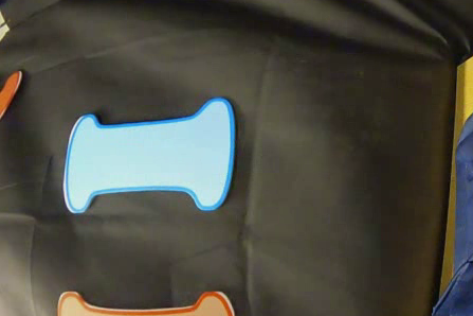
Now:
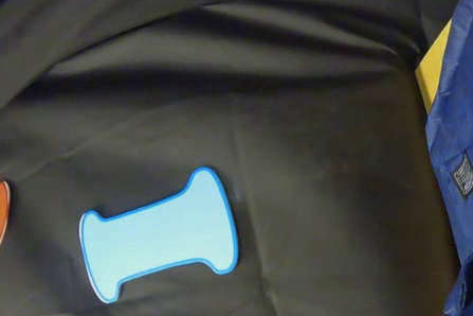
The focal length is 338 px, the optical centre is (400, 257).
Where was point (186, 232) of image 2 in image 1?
[181, 159]
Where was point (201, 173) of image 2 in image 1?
[217, 103]
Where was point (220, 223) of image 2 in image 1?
[219, 158]
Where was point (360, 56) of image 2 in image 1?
[413, 37]
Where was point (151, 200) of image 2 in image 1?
[157, 118]
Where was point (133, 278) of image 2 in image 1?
[109, 192]
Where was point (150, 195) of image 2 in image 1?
[157, 113]
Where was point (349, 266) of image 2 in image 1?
[336, 235]
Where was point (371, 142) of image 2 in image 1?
[396, 120]
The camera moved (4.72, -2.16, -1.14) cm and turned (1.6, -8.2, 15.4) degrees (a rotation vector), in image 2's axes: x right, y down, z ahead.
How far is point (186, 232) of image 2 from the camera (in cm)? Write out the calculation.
Same point in image 1: (181, 159)
Lens distortion: too large to triangulate
Depth ≈ 45.1 cm
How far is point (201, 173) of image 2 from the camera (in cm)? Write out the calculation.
Same point in image 1: (217, 103)
Lens distortion: too large to triangulate
Depth ≈ 45.6 cm
